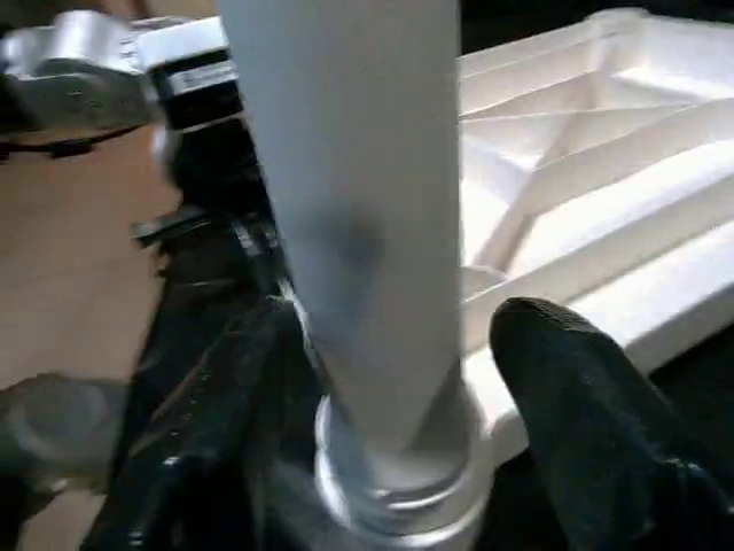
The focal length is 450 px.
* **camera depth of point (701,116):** 33.7 cm.
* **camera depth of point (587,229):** 25.9 cm.
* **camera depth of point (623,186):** 29.1 cm.
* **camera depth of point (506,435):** 17.4 cm.
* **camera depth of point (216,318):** 26.0 cm.
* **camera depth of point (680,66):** 44.5 cm.
